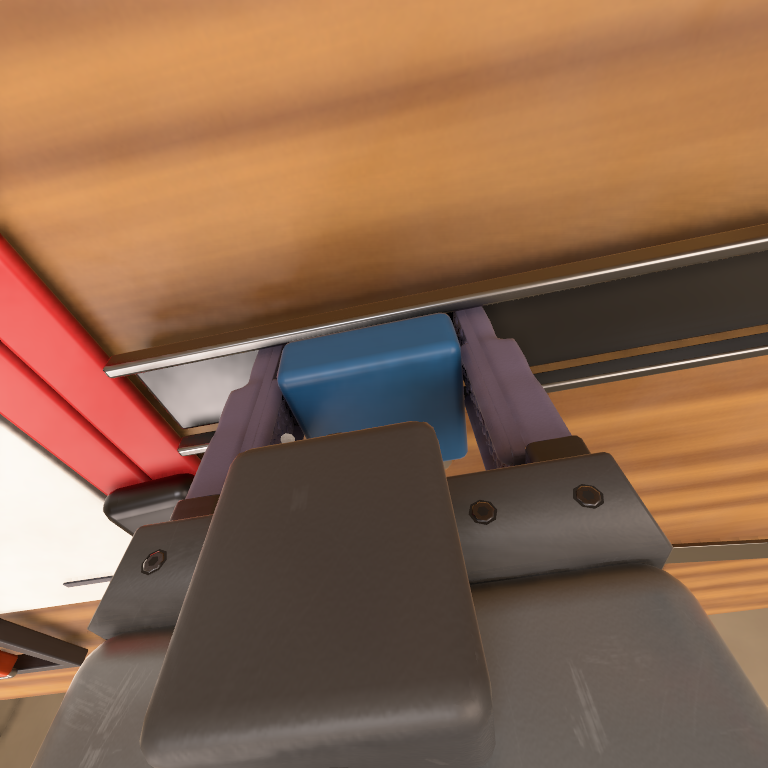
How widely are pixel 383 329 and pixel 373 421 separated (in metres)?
0.03

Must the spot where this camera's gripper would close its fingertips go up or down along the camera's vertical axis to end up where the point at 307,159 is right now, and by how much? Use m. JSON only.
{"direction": "up", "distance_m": 0.058}

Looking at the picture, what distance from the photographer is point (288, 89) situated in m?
0.11

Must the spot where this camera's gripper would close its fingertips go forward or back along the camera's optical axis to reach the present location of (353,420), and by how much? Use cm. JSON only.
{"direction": "back", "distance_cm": 2.2}

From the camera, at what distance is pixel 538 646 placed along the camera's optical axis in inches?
1.96

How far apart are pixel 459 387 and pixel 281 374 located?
58mm

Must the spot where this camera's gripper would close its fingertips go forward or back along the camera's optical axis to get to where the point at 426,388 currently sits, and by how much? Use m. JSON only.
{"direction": "back", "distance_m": 0.031}

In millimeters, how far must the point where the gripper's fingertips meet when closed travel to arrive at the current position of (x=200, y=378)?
77

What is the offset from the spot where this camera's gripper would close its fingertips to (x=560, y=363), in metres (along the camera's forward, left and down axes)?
(0.032, -0.091, 0.004)

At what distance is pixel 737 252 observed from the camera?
130 mm

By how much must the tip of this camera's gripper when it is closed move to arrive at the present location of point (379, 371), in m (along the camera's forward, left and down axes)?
(-0.037, -0.002, 0.010)

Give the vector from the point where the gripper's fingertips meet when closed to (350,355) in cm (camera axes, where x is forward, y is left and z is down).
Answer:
(-3.6, 0.7, 0.5)

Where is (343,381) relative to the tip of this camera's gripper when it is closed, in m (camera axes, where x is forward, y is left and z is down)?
(-0.035, 0.009, 0.013)

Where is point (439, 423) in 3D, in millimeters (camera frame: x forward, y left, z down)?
(139, -20, 14)

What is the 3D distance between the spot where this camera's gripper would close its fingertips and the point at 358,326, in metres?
0.02

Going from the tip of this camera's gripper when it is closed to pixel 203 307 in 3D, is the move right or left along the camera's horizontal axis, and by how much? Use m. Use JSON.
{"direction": "left", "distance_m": 0.070}

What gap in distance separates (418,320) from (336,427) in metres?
0.05

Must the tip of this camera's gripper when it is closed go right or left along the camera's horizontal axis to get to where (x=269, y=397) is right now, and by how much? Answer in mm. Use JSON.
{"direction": "left", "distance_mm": 33}

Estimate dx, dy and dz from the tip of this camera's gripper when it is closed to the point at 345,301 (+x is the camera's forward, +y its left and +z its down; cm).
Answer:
(0.2, 1.2, -2.1)

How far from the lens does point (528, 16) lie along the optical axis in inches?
4.10
